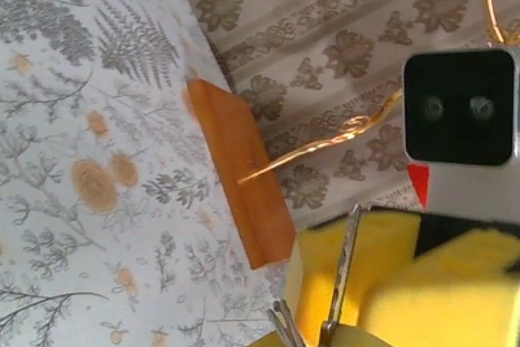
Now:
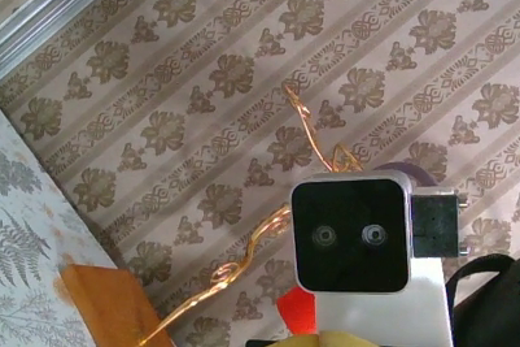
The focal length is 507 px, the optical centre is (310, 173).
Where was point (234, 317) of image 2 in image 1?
[335, 173]
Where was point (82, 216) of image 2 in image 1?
[204, 34]
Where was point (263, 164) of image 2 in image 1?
[405, 20]
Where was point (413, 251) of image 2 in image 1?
moved
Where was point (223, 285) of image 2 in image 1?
[348, 137]
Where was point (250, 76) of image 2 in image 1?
out of view
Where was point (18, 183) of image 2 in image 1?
out of view
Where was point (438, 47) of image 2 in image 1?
out of view
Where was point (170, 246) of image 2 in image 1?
[286, 86]
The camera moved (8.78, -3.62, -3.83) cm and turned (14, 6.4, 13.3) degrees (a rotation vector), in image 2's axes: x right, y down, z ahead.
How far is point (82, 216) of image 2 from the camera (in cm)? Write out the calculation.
Match in image 1: (204, 34)
Lens distortion: small
Without the rotation = (204, 34) rotated by (-14, -6.4, -13.3) degrees = (132, 192)
Disparity in x = 132 - 82 = 50 px
Pixels from centre = 132 - 310 = -178 px
Depth = (focal length * move right - pixels from centre * move ahead) / disparity = (507 * 8.78 - (-178) * (-3.83)) / 50 = (4451.46 - 681.74) / 50 = 3769.72 / 50 = 75.4 cm
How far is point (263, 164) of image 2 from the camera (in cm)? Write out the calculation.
Match in image 1: (405, 20)
Lens distortion: small
Without the rotation = (405, 20) rotated by (-14, -6.4, -13.3) degrees = (323, 138)
Disparity in x = 323 - 263 = 60 px
Pixels from centre = 323 - 310 = 13 px
Depth = (focal length * move right - pixels from centre * move ahead) / disparity = (507 * 8.78 - 13 * (-3.83)) / 60 = (4451.46 - (-49.79)) / 60 = 4501.25 / 60 = 75.0 cm
